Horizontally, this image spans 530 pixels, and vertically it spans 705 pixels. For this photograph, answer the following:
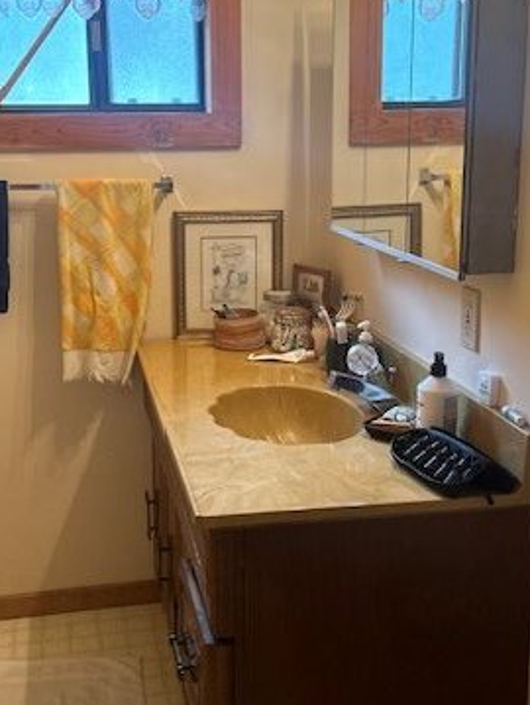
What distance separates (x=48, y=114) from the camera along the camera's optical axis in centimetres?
236

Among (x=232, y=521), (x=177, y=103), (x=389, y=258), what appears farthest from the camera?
(x=177, y=103)

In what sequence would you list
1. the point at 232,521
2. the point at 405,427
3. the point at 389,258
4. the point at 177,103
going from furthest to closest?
1. the point at 177,103
2. the point at 389,258
3. the point at 405,427
4. the point at 232,521

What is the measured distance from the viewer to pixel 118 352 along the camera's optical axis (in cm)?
246

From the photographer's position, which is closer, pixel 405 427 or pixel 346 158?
pixel 405 427

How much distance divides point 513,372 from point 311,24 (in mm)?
1359

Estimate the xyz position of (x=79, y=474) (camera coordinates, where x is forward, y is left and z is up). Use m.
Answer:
(2.63, 0.56, -0.36)

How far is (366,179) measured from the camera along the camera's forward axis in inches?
82.8

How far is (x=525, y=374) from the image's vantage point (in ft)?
5.01

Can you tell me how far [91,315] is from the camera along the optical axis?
2428mm

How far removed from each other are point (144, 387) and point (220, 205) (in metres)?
0.57

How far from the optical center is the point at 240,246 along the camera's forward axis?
8.38 feet

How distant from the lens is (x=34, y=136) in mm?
2338

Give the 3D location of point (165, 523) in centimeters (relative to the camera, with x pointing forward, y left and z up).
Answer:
(226, 26, -44)

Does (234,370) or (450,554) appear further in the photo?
(234,370)

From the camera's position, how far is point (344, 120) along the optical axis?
2.24 meters

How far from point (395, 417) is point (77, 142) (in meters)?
1.20

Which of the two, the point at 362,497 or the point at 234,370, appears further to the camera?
the point at 234,370

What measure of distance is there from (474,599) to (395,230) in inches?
31.2

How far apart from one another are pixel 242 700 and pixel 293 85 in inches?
66.3

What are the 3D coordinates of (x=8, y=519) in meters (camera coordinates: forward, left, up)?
(2.61, 0.76, -0.50)

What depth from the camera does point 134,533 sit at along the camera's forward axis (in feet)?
8.88

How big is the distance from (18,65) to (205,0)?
0.55m
